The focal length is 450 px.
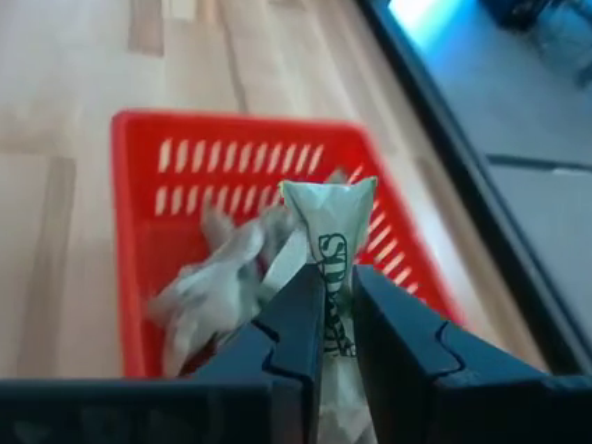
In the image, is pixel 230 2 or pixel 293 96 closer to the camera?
pixel 293 96

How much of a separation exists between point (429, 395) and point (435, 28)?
9.738ft

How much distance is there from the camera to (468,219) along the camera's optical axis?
0.942ft

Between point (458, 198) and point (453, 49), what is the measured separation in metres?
2.574

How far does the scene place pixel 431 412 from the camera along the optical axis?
2.38 inches

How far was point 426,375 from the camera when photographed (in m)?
0.061

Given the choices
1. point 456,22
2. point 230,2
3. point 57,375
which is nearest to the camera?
point 57,375

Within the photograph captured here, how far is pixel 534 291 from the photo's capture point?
24.5 centimetres

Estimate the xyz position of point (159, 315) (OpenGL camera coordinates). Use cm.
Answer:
(-4.9, -3.3, -16.4)

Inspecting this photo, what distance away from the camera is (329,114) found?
31.3 centimetres

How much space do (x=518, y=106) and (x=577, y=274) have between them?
1.079 metres

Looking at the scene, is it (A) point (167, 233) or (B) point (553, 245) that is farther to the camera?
(B) point (553, 245)

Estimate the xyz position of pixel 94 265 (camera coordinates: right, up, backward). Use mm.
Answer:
(-85, -18, -193)

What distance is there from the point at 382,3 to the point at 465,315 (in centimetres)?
32.2

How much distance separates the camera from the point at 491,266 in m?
0.266

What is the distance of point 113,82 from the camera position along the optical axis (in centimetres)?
26.7

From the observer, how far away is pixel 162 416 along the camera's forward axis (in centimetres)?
3.6
